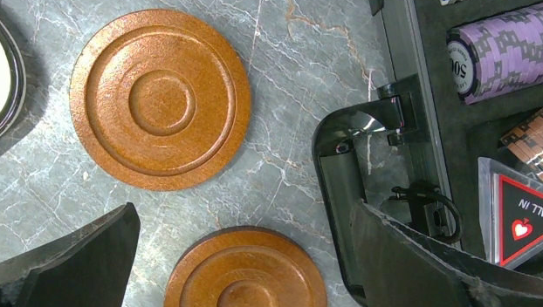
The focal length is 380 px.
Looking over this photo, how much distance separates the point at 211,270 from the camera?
0.799ft

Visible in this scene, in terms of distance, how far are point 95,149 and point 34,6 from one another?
0.314 ft

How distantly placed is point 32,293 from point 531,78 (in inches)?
8.78

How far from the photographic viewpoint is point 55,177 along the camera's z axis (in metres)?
0.236

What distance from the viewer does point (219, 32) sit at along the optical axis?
8.92 inches

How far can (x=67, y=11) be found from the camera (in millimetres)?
227

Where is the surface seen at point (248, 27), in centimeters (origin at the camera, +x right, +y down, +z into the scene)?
(-1.5, -7.9, 24.0)

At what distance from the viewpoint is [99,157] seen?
226 mm

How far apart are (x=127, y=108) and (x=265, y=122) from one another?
87 mm

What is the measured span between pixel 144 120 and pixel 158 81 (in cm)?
2.6

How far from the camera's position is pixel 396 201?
231 mm

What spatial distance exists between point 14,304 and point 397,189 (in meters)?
0.206

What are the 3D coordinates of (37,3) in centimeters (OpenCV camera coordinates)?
(-14.4, -9.2, 22.5)

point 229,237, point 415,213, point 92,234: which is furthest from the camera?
point 229,237

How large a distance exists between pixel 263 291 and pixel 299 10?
0.185 m

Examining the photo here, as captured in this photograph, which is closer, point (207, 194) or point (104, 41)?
point (104, 41)

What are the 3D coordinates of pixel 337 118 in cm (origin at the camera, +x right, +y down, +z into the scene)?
(3.8, -2.1, 22.6)

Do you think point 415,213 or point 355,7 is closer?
point 415,213

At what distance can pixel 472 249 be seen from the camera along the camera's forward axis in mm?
213

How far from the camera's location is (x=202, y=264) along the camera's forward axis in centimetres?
24.3

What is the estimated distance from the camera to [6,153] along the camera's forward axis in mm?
232

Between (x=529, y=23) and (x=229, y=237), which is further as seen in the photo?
(x=229, y=237)

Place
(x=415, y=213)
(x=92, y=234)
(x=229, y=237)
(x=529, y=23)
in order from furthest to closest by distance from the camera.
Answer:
1. (x=229, y=237)
2. (x=415, y=213)
3. (x=529, y=23)
4. (x=92, y=234)
